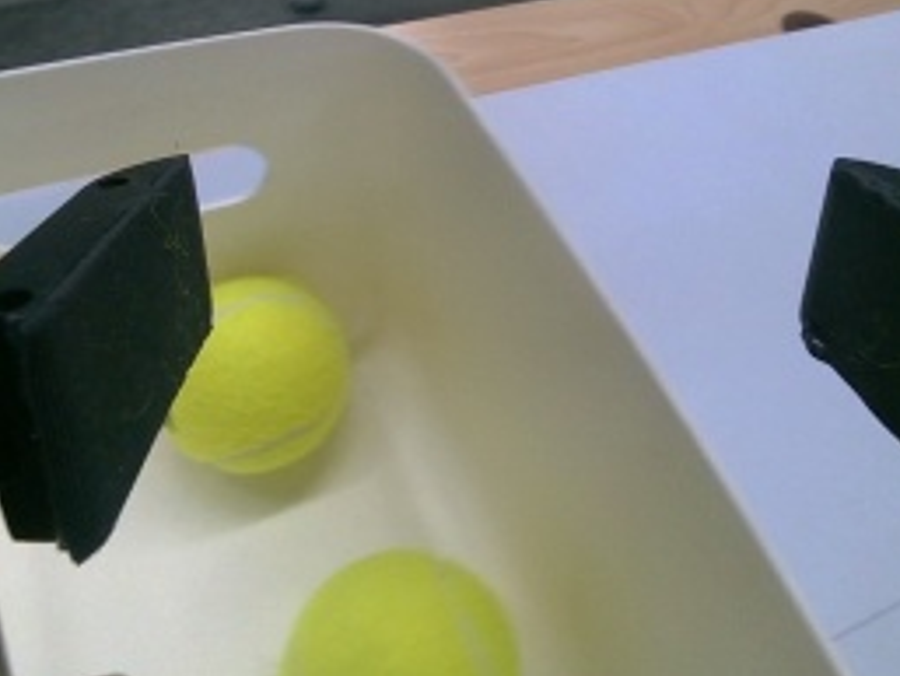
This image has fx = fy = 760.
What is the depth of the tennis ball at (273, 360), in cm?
24.0
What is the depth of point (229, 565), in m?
0.255
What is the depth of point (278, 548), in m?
0.260
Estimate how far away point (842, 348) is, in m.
0.093
